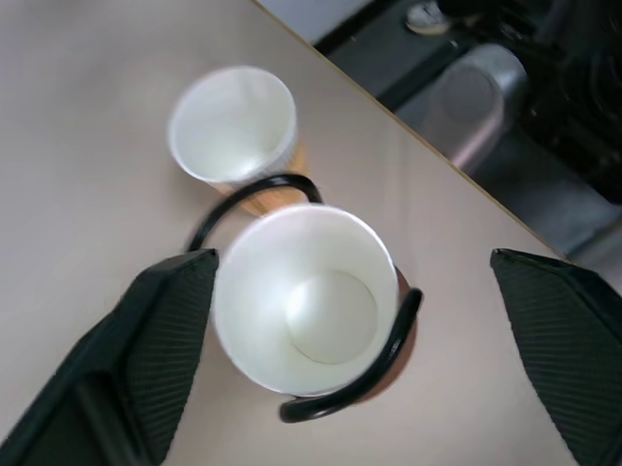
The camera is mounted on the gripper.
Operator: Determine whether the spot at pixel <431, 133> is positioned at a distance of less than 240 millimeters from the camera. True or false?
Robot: false
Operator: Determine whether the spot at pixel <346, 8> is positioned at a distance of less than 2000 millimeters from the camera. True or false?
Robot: true
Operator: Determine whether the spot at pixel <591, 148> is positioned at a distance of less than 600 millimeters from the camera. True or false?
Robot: true
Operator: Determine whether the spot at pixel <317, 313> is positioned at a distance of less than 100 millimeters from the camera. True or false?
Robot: false
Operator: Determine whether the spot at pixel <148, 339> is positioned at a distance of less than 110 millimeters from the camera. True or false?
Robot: true
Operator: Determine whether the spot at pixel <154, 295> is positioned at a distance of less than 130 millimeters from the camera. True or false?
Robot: true
